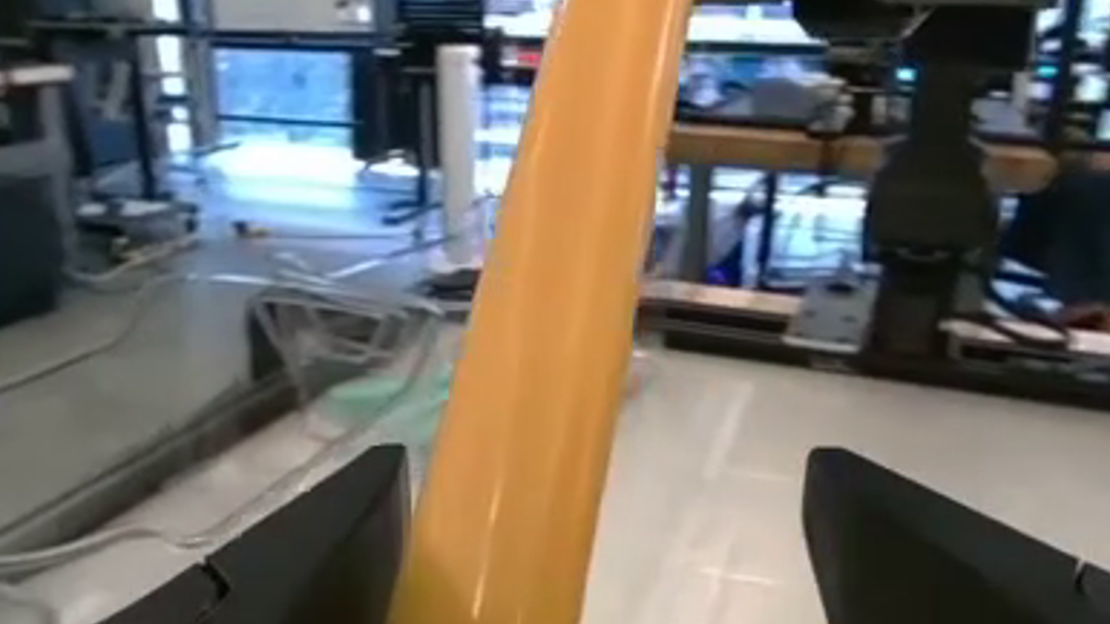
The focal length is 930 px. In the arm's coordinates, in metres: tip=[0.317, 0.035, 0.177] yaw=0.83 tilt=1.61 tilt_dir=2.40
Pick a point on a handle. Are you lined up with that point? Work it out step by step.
Handle: pixel (533, 349)
Spot straight below the gripper: (613, 490)
Offset right in the image ≈ -0.010 m
Offset up in the image ≈ -0.017 m, ignoring height (the point only appears above the landing spot because of the viewpoint)
Image right, in the arm's axes = (cos(yaw), sin(yaw)) = (cos(0.83), sin(0.83)) = (0.675, 0.738)
Image up, in the arm's axes = (-sin(yaw), cos(yaw)) = (-0.738, 0.675)
Move = offset right · image right + offset up · image up = -0.010 · (0.675, 0.738) + (-0.017) · (-0.738, 0.675) = (0.006, -0.019) m
Target = tip + move = (0.317, 0.035) + (0.006, -0.019) = (0.323, 0.016) m
Length of the move = √(0.006² + (-0.019)²) = 0.01992 m
Lined up (within 0.02 m)? 0.01992 < 0.02, so yes
